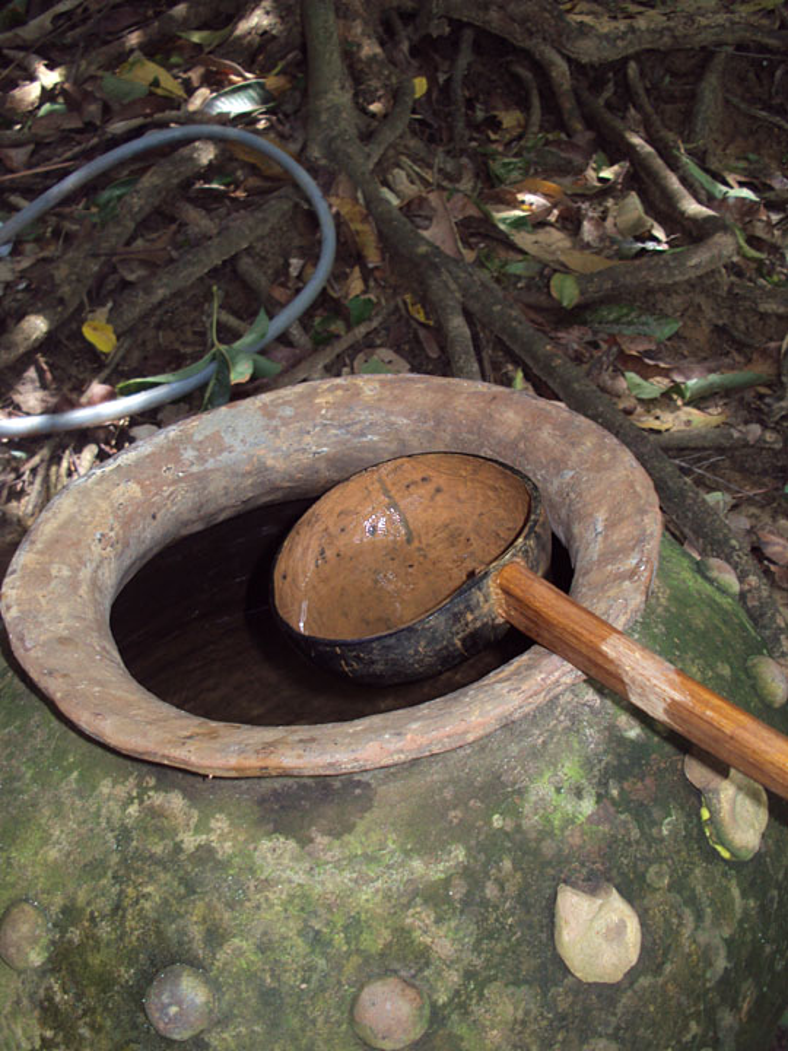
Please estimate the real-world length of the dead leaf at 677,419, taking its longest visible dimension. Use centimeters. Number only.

9

